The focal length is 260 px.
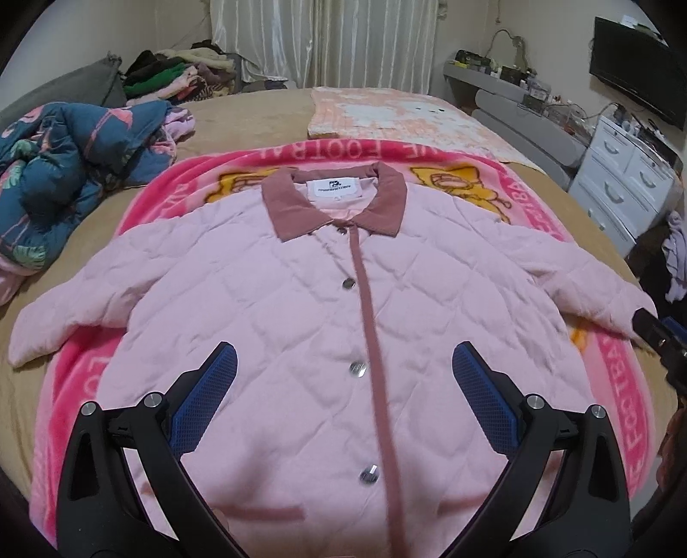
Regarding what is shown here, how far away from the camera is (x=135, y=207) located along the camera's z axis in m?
0.404

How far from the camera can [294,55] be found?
1767 mm

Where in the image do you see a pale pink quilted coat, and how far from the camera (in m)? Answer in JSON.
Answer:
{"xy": [301, 309], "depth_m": 0.270}

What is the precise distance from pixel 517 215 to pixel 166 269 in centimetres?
60.6

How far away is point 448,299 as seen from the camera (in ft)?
0.924

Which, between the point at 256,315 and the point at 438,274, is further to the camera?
the point at 438,274

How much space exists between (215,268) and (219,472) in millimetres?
230

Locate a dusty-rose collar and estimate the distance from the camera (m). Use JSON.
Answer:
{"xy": [386, 207], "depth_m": 0.378}

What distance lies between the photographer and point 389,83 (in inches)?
82.86

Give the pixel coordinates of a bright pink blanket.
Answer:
(618, 361)

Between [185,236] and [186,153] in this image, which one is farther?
[186,153]

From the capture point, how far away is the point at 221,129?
774mm

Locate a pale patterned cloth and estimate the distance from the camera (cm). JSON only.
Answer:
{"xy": [399, 112], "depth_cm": 90.9}

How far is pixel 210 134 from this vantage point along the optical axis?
74.0cm

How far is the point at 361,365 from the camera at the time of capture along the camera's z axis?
230 mm

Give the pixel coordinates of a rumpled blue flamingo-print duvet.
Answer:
[64, 172]

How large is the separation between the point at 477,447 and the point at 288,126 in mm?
899

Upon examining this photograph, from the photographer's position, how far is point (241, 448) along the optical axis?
16.7cm

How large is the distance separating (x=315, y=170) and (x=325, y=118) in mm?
471

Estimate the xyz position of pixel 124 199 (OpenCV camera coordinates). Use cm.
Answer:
(-56.2, -18.9, 48.9)

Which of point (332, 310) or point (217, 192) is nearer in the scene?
point (332, 310)

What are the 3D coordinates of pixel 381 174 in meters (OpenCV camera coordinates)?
(0.066, -0.169, 0.427)
